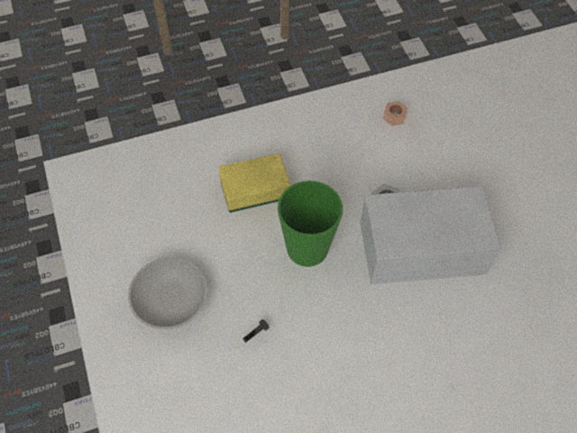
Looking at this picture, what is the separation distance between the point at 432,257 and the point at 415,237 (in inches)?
1.27

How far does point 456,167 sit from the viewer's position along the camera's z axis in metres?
1.022

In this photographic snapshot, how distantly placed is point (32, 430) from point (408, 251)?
1.143 m

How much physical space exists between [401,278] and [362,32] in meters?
1.534

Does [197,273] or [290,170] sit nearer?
[197,273]

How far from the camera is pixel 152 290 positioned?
910 mm

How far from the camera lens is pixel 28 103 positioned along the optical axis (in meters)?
2.118

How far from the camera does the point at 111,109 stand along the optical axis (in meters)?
2.109

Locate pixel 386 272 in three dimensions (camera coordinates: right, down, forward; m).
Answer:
(0.125, 0.072, 0.897)

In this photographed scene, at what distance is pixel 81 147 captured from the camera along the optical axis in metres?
2.034

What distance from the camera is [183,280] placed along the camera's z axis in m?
0.916

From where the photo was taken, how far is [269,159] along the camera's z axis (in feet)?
3.222

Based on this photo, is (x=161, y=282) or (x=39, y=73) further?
(x=39, y=73)

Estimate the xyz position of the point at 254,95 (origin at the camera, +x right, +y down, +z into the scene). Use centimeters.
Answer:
(-10.4, -37.2, 214.4)

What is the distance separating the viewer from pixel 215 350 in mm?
873

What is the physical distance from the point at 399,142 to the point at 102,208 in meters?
0.443

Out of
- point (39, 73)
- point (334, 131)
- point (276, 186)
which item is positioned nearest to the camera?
point (276, 186)
